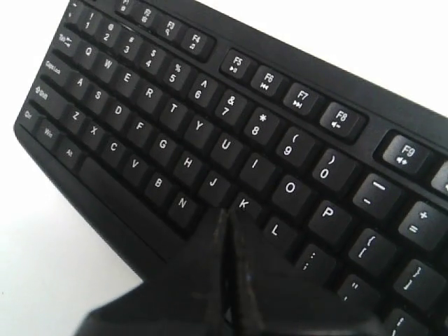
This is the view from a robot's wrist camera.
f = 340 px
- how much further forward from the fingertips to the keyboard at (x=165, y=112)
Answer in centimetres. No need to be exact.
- 8 centimetres
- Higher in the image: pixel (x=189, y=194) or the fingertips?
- pixel (x=189, y=194)
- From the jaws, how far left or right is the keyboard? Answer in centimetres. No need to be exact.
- left by 3 centimetres
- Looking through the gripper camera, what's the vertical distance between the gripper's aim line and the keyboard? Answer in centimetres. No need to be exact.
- up by 3 centimetres
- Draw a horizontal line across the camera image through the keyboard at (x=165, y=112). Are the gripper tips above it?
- no
